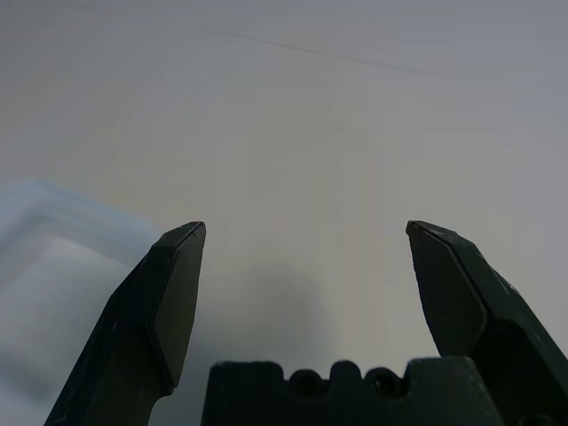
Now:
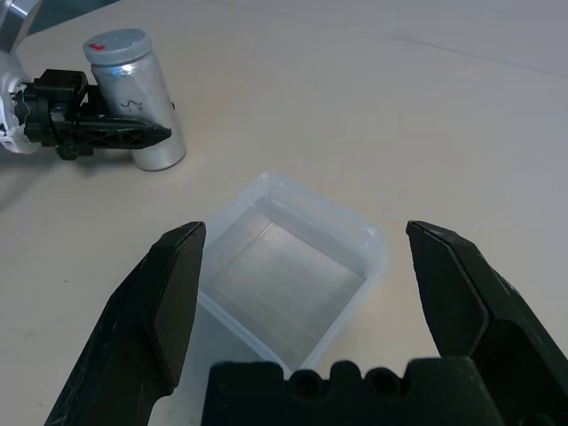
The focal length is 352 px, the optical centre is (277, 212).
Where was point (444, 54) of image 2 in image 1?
[257, 43]
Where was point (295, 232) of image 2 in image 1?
[84, 237]
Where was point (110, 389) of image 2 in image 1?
on the gripper
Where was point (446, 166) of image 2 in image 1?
[251, 147]
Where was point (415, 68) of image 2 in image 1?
[229, 57]
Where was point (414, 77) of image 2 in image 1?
[228, 66]
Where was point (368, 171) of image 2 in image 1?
[173, 161]
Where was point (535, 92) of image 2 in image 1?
[332, 74]
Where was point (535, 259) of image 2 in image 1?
[323, 222]
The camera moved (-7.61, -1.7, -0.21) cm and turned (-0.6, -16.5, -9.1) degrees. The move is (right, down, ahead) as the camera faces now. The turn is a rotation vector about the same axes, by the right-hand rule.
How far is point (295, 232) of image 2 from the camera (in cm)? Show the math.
In image 1: (84, 237)
Lens distortion: small
Corrected for the turn = (84, 237) rotated by (0.6, 16.5, 9.1) degrees = (199, 211)
Parallax in x = 199 - 295 = -96 px
Pixels from centre = 199 - 277 = -78 px
Depth = (focal length × move right - pixels from centre × move ahead) / parallax = (352 × (-7.61) - (-78) × (-0.21)) / (-96) = (-2678.72 - 16.38) / (-96) = -2695.1 / (-96) = 28.1 cm
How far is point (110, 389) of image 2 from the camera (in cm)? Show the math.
In image 1: it moves with the camera, so can't triangulate
Depth ≈ 6.7 cm
